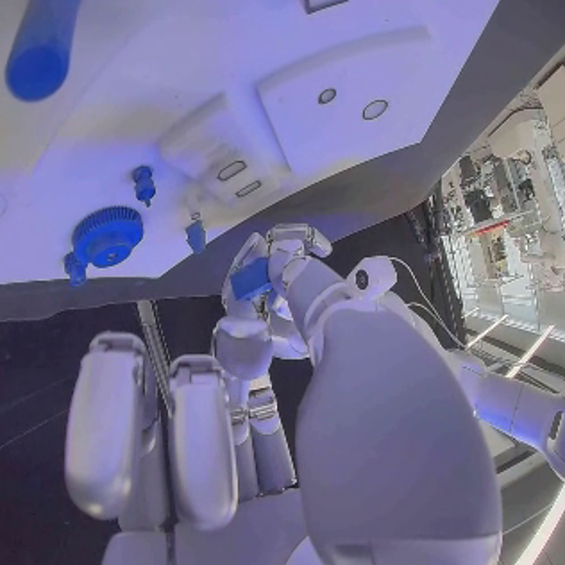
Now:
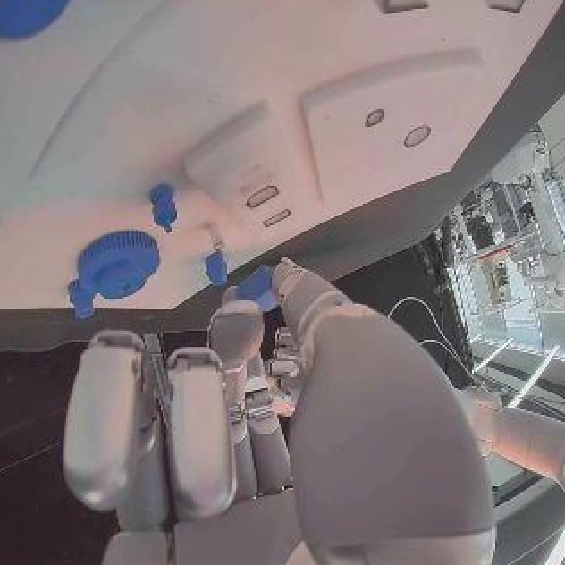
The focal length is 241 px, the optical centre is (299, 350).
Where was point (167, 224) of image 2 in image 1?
[147, 199]
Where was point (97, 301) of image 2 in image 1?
[90, 270]
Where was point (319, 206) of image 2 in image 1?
[288, 177]
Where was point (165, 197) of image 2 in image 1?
[145, 176]
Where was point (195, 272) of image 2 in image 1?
[177, 241]
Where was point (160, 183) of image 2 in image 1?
[139, 165]
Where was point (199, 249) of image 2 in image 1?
[178, 220]
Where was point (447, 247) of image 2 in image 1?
[439, 216]
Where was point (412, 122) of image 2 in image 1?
[366, 97]
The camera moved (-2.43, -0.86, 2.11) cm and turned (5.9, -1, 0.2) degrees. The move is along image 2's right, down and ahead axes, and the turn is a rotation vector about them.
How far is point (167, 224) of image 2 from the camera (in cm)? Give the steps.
In image 1: (147, 199)
Lens distortion: too large to triangulate
Depth by eye ~ 11.8 cm
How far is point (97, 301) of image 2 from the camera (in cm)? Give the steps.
In image 1: (90, 270)
Lens distortion: too large to triangulate
Depth by eye ~ 18.8 cm
